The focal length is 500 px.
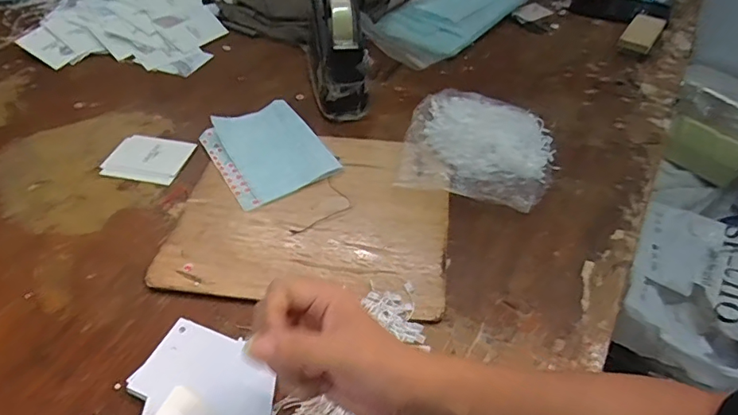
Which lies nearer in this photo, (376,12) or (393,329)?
(393,329)

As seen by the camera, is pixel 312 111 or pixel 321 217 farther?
pixel 312 111

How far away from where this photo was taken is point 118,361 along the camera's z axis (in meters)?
0.43

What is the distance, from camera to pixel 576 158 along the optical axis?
0.60 meters

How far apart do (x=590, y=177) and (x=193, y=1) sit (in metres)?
0.69

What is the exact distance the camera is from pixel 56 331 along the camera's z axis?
1.486ft

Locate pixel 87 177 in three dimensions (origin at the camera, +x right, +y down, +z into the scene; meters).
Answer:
(-0.331, -0.035, 0.589)

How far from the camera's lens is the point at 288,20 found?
0.80m

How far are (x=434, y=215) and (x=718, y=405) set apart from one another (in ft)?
0.94

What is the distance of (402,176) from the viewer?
22.19 inches

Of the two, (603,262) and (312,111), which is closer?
(603,262)

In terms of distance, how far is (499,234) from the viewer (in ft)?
1.72

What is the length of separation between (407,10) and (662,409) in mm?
691

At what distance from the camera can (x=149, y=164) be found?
0.60 metres

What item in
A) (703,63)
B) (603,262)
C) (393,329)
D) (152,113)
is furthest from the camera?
(703,63)

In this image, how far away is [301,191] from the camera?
1.855 ft

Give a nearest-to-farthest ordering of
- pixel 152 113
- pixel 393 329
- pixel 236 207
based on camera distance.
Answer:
pixel 393 329 < pixel 236 207 < pixel 152 113

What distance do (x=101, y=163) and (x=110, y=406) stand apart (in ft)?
1.03

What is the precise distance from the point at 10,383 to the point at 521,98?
2.154ft

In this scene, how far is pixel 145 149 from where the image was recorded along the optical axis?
0.61m

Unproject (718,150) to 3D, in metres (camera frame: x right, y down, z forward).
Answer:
(0.749, -0.122, 1.071)

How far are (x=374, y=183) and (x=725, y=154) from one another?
911 mm

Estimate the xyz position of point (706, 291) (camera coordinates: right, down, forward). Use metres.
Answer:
(0.515, 0.128, 0.764)
